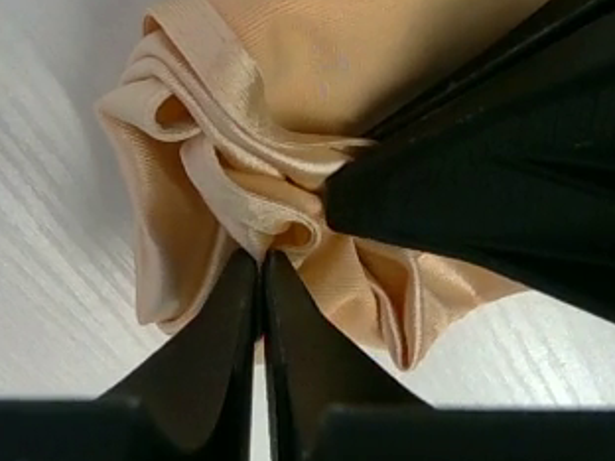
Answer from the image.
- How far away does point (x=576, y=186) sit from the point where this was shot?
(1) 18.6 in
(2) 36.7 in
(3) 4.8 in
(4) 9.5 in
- 3
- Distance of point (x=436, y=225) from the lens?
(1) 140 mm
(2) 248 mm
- 1
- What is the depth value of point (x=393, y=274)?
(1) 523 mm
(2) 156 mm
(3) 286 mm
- 2
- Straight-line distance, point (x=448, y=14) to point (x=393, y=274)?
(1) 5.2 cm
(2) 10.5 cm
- 1
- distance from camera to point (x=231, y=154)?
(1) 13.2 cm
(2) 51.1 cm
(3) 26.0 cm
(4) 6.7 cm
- 1
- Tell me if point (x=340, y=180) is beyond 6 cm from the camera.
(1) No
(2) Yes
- 2
